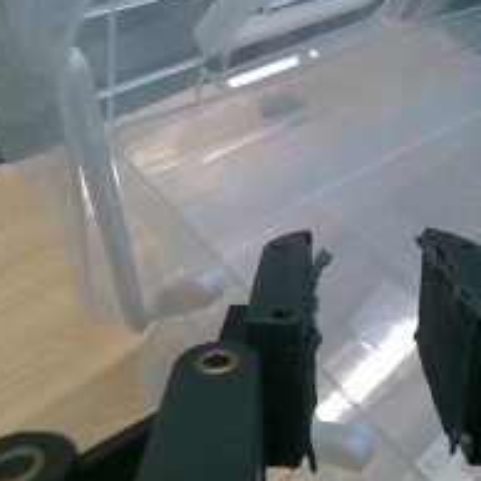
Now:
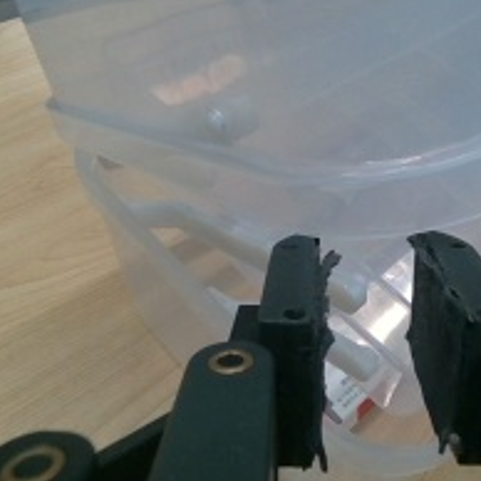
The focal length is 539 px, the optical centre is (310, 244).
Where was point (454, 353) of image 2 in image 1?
on the gripper
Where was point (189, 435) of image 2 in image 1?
on the gripper
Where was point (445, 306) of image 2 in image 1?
on the gripper
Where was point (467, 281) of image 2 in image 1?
on the gripper
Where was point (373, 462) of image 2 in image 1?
out of view
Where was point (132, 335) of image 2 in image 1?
out of view
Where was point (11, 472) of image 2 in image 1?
on the gripper
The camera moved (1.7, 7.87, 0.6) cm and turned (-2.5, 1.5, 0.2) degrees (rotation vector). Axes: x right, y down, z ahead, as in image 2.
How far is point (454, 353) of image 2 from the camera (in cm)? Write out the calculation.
In image 1: it moves with the camera, so can't triangulate
Estimated depth ≈ 8.1 cm
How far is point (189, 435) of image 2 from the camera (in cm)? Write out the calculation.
In image 1: it moves with the camera, so can't triangulate
Estimated depth ≈ 6.0 cm
